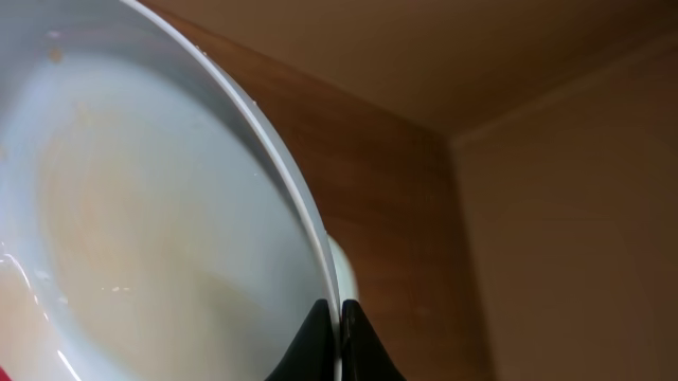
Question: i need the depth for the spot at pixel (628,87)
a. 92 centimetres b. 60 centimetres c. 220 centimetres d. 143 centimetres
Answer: b.

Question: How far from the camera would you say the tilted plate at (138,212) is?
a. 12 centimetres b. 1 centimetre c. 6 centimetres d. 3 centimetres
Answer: a.

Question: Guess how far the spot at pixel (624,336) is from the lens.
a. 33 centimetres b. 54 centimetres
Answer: b.

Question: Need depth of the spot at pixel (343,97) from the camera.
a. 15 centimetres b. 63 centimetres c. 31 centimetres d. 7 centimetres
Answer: b.

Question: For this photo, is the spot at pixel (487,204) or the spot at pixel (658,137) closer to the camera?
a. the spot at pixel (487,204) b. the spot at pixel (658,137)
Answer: b.

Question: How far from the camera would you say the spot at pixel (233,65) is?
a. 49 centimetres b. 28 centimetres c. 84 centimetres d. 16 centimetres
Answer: a.

